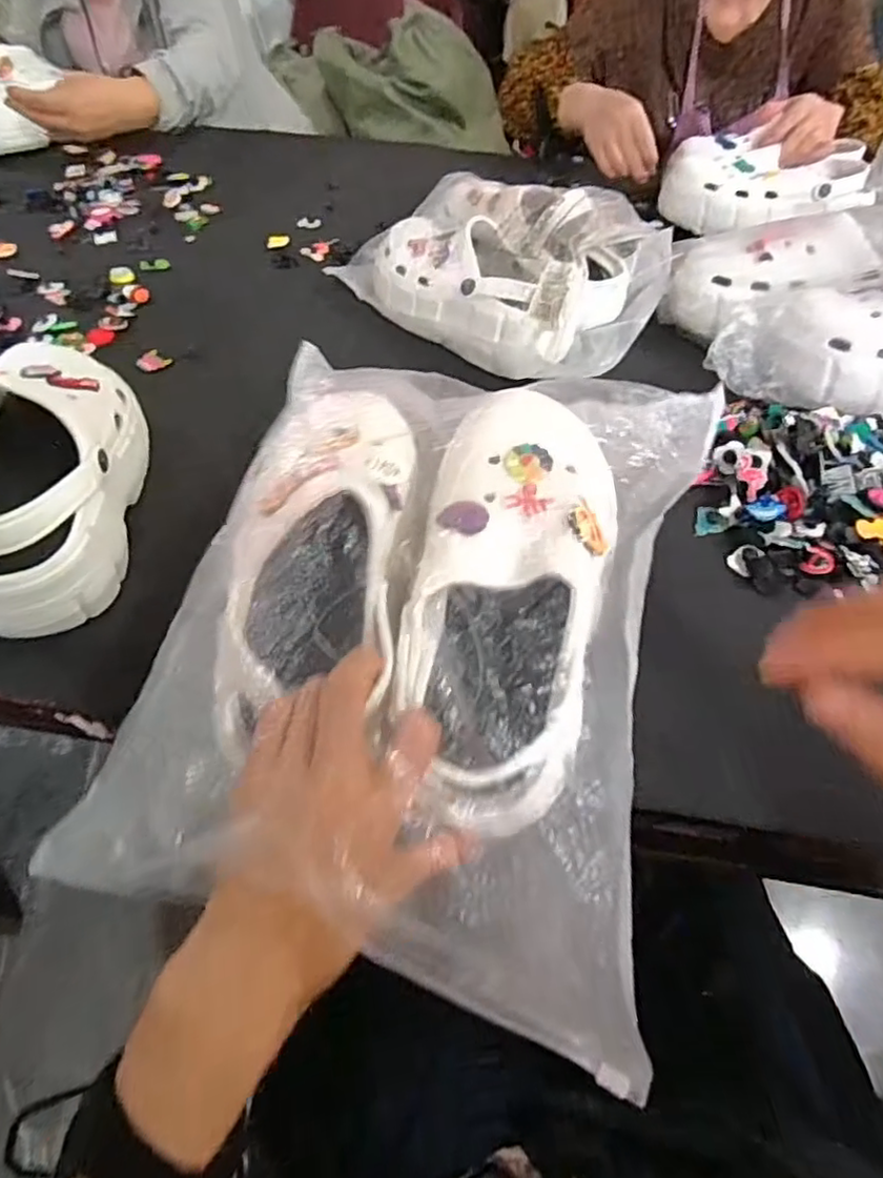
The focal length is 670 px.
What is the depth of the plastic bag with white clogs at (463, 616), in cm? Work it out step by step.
Edge pixels: (712, 390), (476, 1015)
Real span: about 35.9 cm
Span in pixels = sqrt((712 - 476)^2 + (1015 - 390)^2) = 668 px
Distance = focal length * real span / span in pixels = 670 * 35.9 / 668 = 36.0 cm
